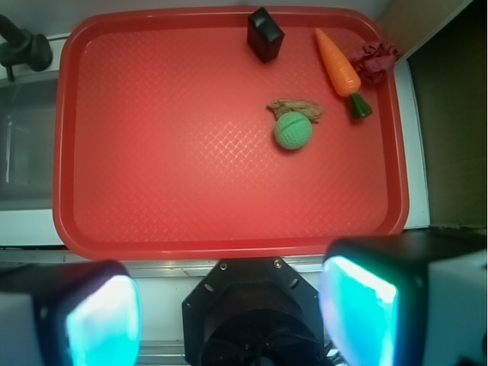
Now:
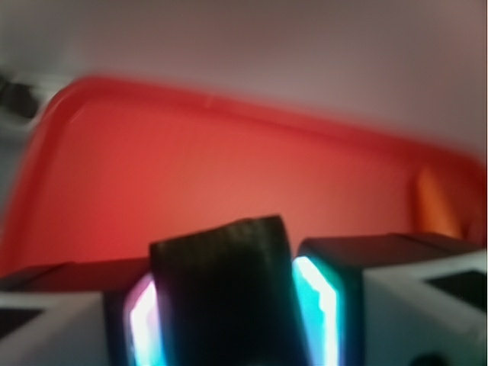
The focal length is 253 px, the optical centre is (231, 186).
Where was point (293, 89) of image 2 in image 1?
out of view
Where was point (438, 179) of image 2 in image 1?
[332, 32]
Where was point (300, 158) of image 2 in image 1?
[239, 38]
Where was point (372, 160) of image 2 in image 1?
[286, 29]
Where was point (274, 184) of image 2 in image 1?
[227, 58]
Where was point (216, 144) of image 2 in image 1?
[181, 43]
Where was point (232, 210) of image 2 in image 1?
[205, 82]
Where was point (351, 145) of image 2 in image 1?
hidden
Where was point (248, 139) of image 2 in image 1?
[202, 34]
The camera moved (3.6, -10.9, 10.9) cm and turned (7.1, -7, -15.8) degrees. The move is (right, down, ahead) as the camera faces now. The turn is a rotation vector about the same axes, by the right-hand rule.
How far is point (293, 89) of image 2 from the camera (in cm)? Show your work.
Match in image 1: out of view, so can't triangulate
Estimated depth ≈ 21.9 cm
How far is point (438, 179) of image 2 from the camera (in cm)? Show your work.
Match in image 1: (332, 32)
Lens distortion: too large to triangulate
Estimated depth ≈ 20.7 cm
